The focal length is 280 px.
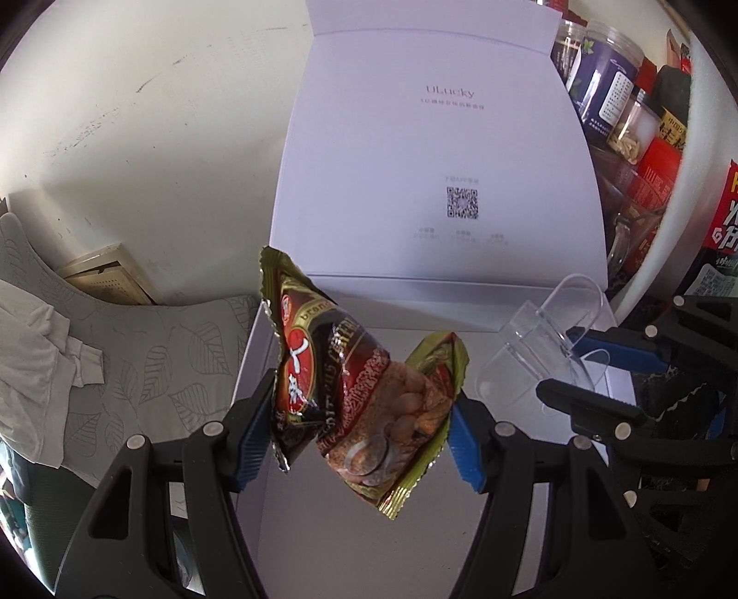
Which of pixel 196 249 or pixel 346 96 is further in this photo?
pixel 196 249

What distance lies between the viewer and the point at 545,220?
5.59 inches

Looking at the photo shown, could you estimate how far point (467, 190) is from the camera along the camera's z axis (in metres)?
0.148

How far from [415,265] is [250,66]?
33.1 cm

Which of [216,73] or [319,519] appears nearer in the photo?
[319,519]

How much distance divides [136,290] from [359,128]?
689 mm

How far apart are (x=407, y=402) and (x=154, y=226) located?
22.30 inches

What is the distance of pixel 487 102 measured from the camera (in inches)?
5.89

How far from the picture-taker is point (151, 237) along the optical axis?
454 millimetres

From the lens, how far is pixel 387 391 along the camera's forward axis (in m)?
0.082

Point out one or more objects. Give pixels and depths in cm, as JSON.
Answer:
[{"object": "white box", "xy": [322, 529], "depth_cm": 12.2}, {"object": "snack packet", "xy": [355, 387], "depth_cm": 7.9}]

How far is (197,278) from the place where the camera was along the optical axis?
0.566m

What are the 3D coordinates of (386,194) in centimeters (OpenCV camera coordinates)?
(1.5, -5.7, 15.4)

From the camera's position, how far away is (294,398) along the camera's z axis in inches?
3.24

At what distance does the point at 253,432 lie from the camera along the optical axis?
0.239ft

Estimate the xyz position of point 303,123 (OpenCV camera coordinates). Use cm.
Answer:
(-3.8, -11.6, 16.3)

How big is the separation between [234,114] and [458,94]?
0.982ft

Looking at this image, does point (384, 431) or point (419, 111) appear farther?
point (419, 111)
